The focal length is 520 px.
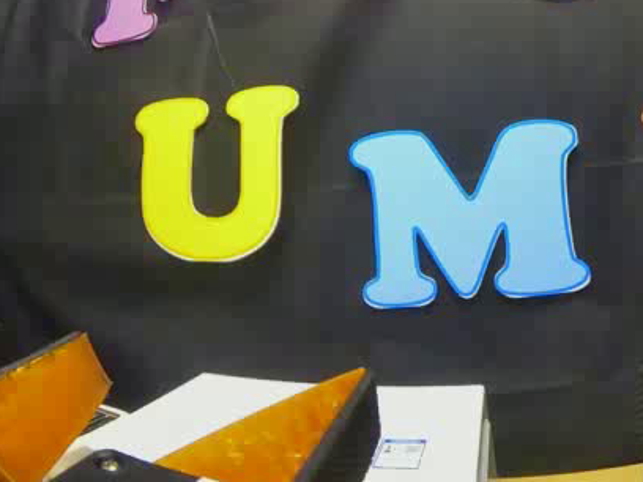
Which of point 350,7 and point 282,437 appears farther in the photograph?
point 350,7

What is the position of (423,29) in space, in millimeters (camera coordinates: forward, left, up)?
(762, -154, 400)

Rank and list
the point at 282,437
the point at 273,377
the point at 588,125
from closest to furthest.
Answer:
the point at 282,437 → the point at 588,125 → the point at 273,377

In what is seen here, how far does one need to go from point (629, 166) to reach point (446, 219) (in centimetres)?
31.2

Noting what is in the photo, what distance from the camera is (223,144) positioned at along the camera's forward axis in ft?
2.834

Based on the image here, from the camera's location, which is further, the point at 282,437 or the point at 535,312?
the point at 535,312

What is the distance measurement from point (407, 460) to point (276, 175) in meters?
0.545

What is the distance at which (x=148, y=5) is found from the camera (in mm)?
904

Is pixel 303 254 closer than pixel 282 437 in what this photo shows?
No

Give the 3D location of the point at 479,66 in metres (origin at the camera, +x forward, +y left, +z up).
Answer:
(0.739, -0.247, 0.319)

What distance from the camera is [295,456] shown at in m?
0.112

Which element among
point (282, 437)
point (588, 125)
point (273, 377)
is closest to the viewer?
point (282, 437)

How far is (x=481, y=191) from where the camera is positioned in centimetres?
75.0

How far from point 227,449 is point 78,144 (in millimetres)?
978

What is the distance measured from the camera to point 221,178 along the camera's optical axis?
866mm

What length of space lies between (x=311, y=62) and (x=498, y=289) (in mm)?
524

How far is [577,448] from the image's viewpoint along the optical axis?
696 millimetres

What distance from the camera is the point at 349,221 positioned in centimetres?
81.2

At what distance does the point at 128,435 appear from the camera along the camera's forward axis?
534 mm

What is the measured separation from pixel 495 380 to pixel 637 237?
1.143 ft

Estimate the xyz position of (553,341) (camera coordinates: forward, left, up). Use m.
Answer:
(0.721, -0.350, -0.190)

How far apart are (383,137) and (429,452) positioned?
541 millimetres

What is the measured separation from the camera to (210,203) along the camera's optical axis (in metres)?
0.873
